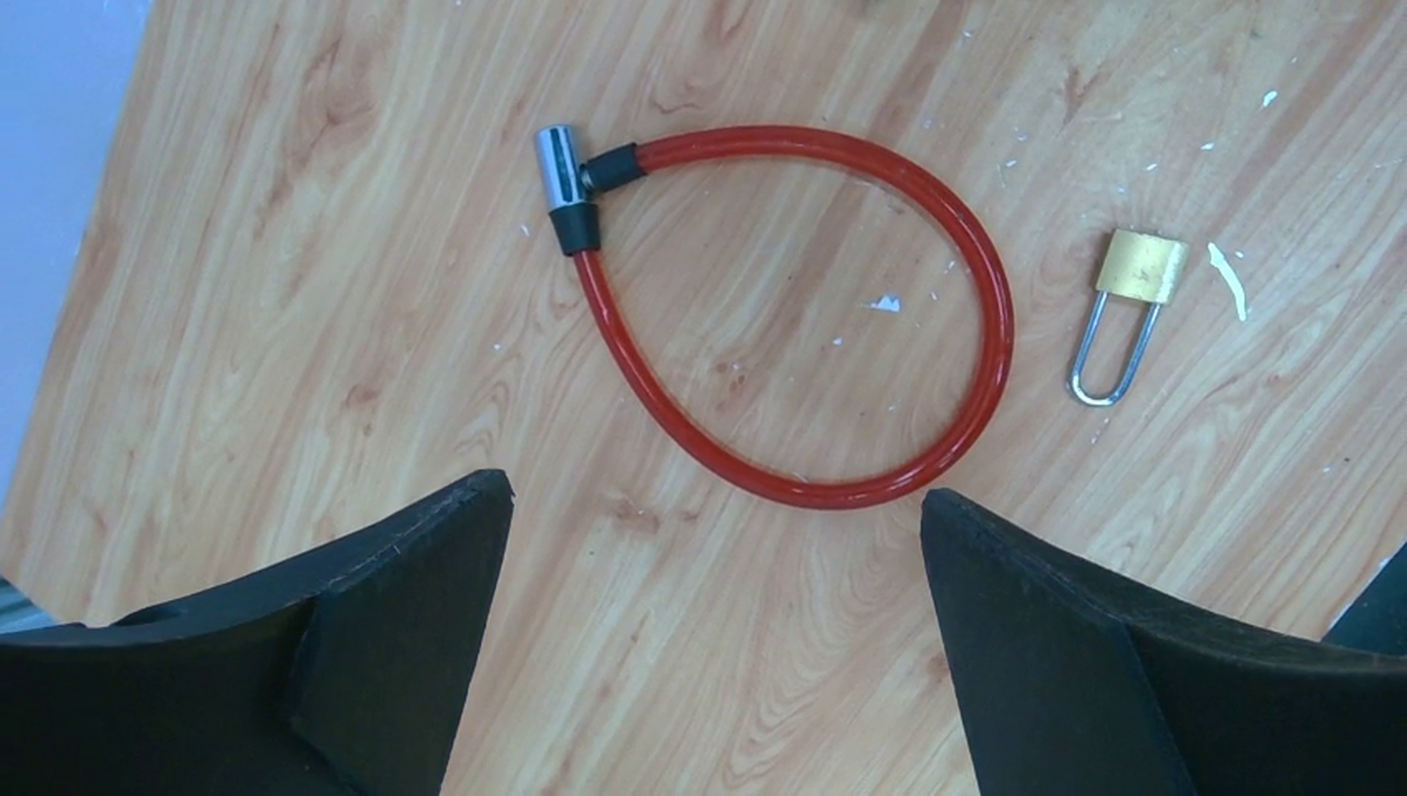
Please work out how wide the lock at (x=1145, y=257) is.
around 27 mm

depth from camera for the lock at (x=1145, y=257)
around 286 mm

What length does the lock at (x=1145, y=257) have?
around 73 mm

